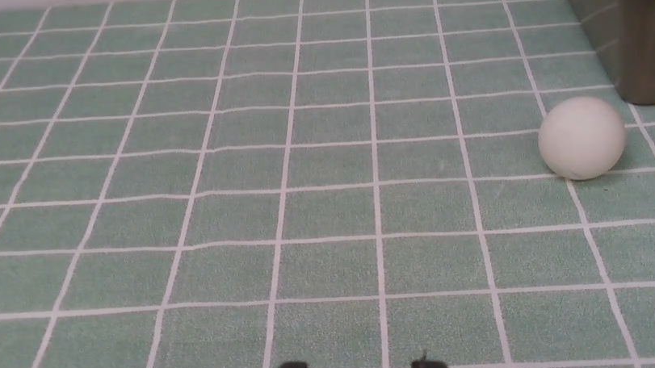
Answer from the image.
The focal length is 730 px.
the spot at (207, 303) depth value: 32.1 cm.
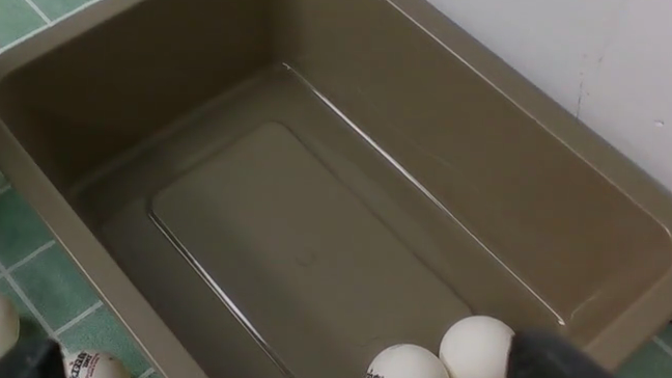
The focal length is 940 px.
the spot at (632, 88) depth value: 44.1 cm.
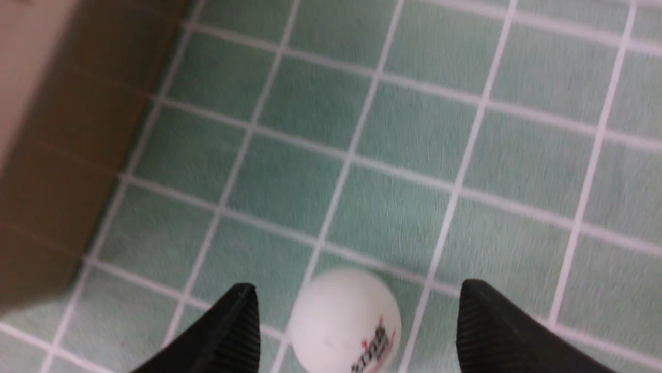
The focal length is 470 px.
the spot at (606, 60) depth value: 19.8 cm.
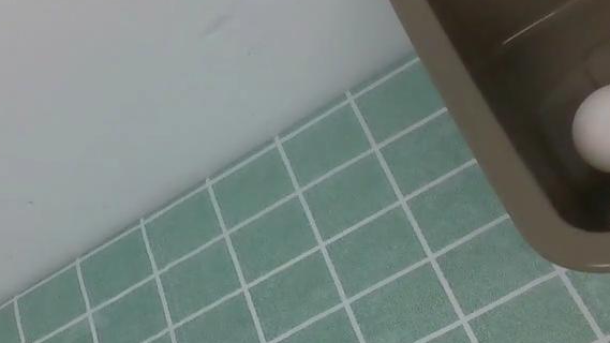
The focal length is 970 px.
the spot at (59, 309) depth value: 57.0 cm.
